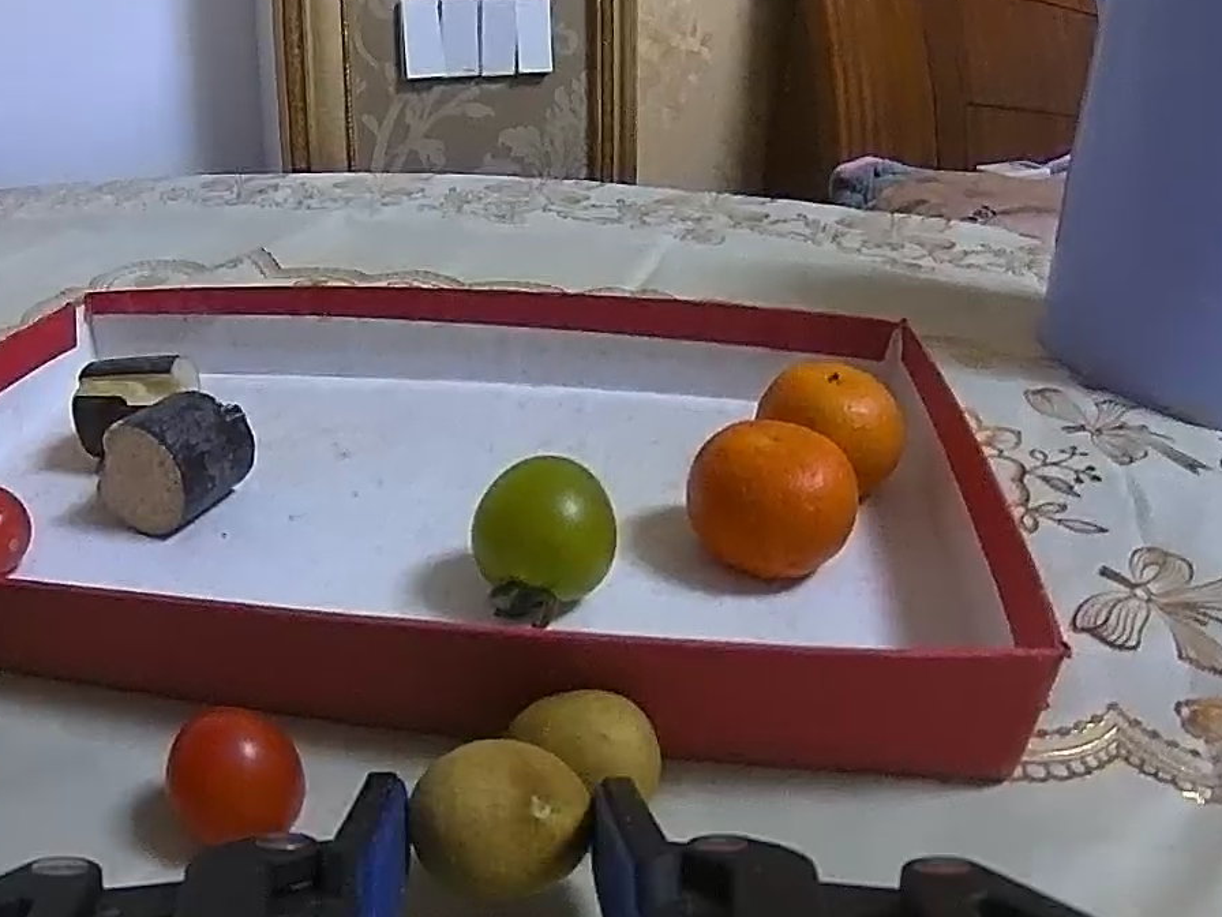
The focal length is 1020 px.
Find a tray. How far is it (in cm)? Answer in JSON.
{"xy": [737, 685], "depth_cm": 18.4}
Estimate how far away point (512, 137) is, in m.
1.07
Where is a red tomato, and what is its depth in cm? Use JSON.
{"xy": [229, 766], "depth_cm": 17.1}
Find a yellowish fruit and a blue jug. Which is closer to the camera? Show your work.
Yellowish fruit: at (495, 815), depth: about 13.5 cm
Blue jug: at (1214, 273), depth: about 32.5 cm
Comparison: 13.5 < 32.5
Closer to the camera: yellowish fruit
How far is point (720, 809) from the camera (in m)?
0.19
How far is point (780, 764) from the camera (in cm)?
19.5
